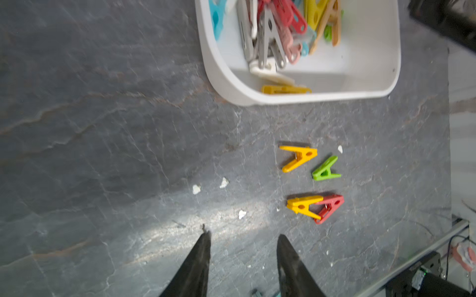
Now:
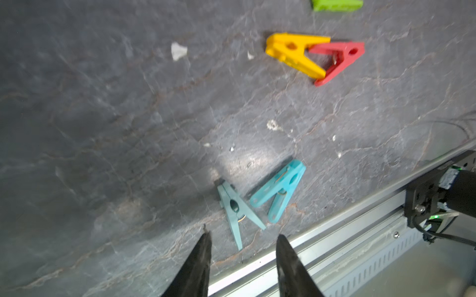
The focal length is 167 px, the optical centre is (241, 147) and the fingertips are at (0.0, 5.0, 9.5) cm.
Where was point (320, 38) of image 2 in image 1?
[317, 199]
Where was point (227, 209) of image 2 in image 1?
out of view
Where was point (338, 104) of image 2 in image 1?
[329, 229]
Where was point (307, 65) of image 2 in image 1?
[310, 215]
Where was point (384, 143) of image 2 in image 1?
[363, 252]
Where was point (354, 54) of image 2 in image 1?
[338, 203]
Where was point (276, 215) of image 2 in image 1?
out of view
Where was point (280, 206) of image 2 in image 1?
out of view
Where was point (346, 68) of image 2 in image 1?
[334, 211]
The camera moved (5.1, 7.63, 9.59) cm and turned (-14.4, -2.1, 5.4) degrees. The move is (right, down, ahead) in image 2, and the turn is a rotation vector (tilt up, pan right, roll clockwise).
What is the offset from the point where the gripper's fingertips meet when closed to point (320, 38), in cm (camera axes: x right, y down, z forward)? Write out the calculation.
Same point in image 1: (317, 199)
Lens distortion: small, but non-square pixels can throw off triangulation
Depth by eye ≈ 12.7 cm
Right of the camera ≈ 6.0 cm
Down from the camera ≈ -7.8 cm
Offset = (right, down, depth) - fingertips = (6.0, -7.8, 12.7) - (0.0, 5.0, 9.5) = (6.0, -12.8, 3.2) cm
Would the fingertips close on that exact spot? no
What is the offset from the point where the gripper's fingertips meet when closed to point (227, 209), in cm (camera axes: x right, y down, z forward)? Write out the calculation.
Same point in image 1: out of view, so can't triangulate
Depth by eye ≈ 12.4 cm
Right of the camera ≈ -1.1 cm
Down from the camera ≈ 4.4 cm
Offset = (right, down, depth) - fingertips = (-1.1, 4.4, 12.4) - (0.0, 5.0, 9.5) = (-1.1, -0.6, 2.9) cm
Would the fingertips close on that exact spot? no
